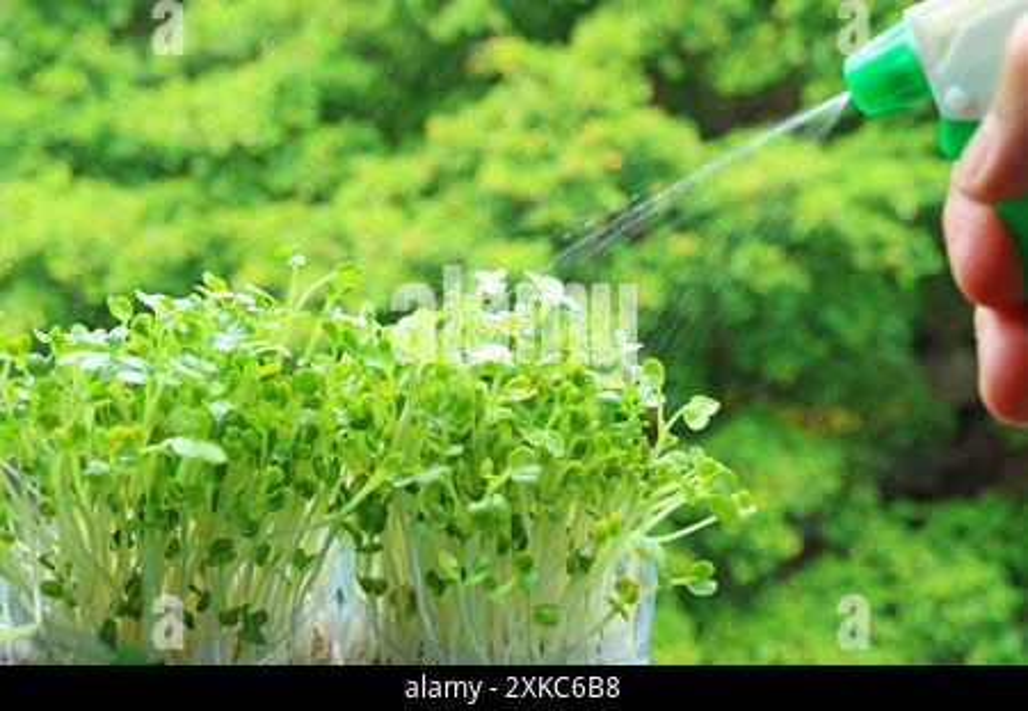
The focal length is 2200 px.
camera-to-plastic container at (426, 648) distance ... 57.1 cm
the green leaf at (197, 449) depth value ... 51.1 cm
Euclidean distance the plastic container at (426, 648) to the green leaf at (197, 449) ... 9.5 cm
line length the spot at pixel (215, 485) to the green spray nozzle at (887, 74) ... 19.2 cm
